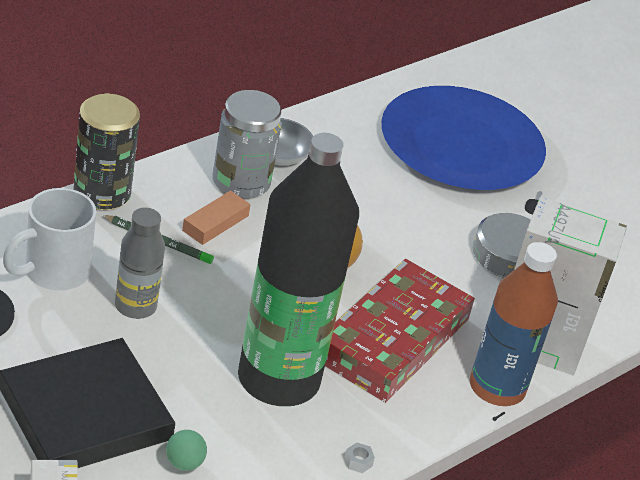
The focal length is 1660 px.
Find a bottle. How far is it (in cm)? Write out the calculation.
Position in the image: (140, 265)
Edge pixels: (119, 260), (162, 266)
Span in pixels = sqrt((162 - 119)**2 + (266 - 260)**2) = 43 px
True span ~ 4.6 cm
Depth = focal length * true span / span in pixels = 1660 * 4.6 / 43 = 177.6 cm
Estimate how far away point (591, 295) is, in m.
1.74
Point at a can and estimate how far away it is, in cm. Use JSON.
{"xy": [500, 242], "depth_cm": 191.0}
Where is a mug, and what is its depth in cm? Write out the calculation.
Position in the image: (53, 246)
Edge pixels: (38, 284), (77, 191)
Span in pixels = sqrt((77 - 38)**2 + (284 - 191)**2) = 101 px
True span ~ 10.8 cm
Depth = focal length * true span / span in pixels = 1660 * 10.8 / 101 = 177.5 cm
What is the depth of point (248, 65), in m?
3.20
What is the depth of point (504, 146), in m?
2.10
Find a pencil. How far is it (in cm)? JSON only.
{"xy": [168, 240], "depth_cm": 185.9}
